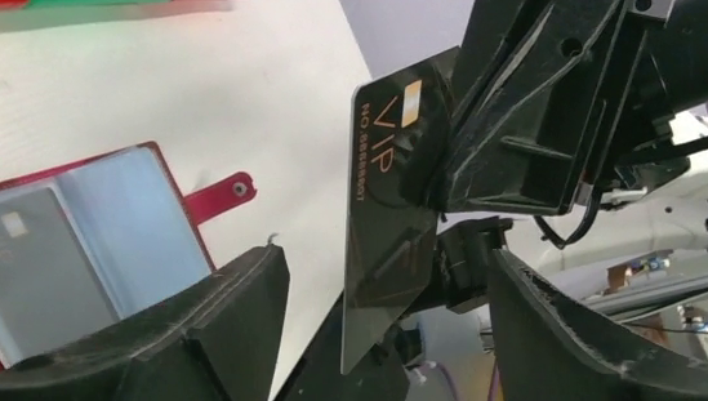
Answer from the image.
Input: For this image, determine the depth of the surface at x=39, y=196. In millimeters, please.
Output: 286
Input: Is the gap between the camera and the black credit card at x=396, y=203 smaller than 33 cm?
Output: yes
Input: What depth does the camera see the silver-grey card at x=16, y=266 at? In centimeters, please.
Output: 26.3
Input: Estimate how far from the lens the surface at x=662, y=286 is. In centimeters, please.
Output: 78.4
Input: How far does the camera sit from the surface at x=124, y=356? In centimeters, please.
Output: 7.8
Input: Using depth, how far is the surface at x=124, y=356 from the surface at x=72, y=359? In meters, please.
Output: 0.006
